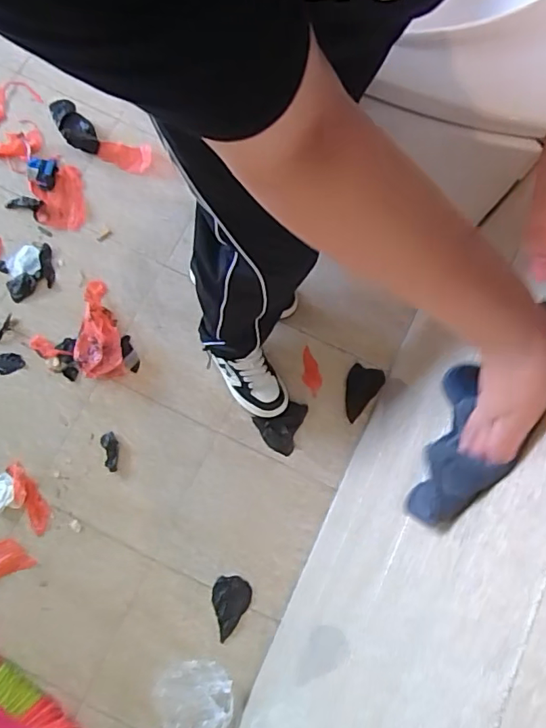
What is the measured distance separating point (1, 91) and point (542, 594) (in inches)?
64.83

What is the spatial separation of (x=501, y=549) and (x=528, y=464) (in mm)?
67

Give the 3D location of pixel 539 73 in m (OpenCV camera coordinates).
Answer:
(0.388, -0.424, 0.769)

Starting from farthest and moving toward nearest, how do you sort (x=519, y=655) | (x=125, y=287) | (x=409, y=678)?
(x=125, y=287)
(x=409, y=678)
(x=519, y=655)

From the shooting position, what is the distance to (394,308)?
1.248m

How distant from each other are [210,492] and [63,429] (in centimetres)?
36.2

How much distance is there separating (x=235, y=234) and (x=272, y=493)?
0.663m

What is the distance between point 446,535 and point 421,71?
0.665 metres

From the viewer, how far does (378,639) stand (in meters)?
0.537

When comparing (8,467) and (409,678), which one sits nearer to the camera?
(409,678)

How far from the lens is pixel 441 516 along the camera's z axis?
0.482 meters

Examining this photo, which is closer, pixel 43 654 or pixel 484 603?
pixel 484 603

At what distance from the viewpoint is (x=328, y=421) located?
119.1cm

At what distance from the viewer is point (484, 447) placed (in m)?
0.433

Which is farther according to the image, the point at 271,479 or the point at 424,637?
the point at 271,479

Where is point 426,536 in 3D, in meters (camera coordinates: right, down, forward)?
(0.153, 0.173, 0.532)

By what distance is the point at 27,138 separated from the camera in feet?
4.436

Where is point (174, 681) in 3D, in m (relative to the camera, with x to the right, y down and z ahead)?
(-0.204, 0.658, 1.096)

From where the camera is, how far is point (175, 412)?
1184 millimetres

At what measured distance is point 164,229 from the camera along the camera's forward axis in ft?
4.221

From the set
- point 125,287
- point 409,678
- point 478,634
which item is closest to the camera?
point 478,634

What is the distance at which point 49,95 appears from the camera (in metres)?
1.404

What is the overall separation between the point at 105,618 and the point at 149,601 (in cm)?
10.1
